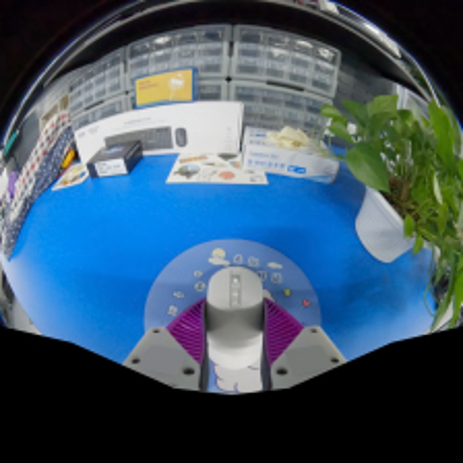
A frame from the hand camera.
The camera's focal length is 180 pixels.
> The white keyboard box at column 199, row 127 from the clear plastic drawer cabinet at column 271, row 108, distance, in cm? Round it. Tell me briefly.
That's roughly 19 cm.
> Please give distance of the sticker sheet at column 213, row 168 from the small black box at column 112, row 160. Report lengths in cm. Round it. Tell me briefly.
Roughly 25 cm in a straight line.
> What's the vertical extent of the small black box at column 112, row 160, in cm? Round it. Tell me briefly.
It's 5 cm tall.
